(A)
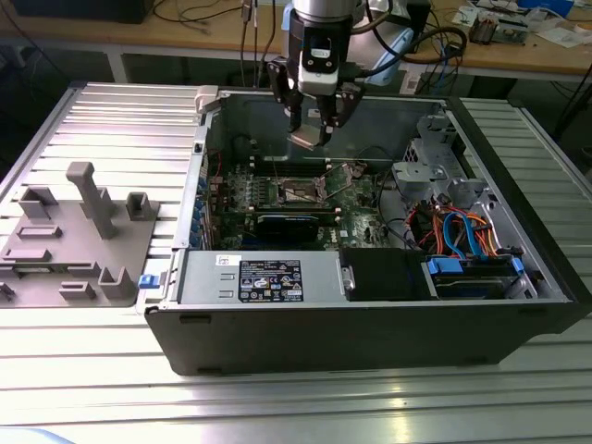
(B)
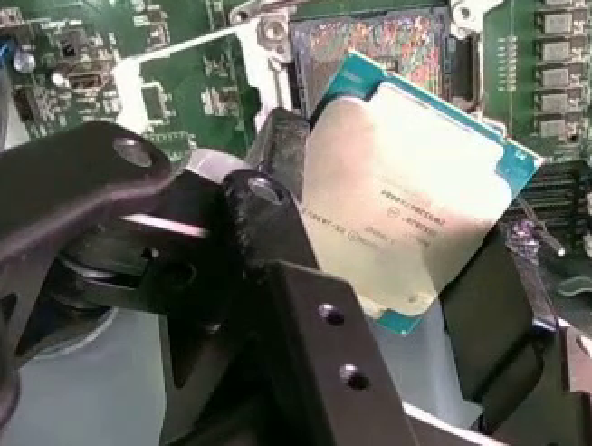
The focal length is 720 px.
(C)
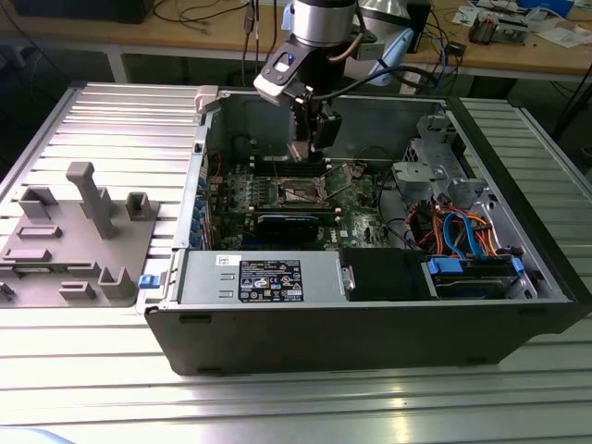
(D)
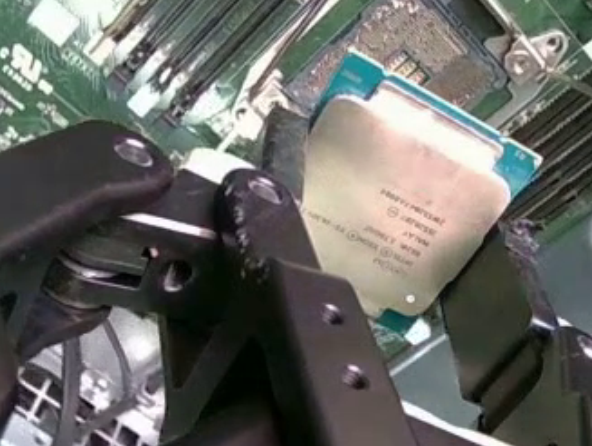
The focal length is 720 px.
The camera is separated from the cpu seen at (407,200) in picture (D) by 144 mm.
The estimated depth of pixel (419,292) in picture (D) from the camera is 155 mm.
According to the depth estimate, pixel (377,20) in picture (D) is 236 mm from the camera.
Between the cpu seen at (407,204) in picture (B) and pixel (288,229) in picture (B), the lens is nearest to pixel (288,229) in picture (B).
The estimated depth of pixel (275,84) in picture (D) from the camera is 248 mm.
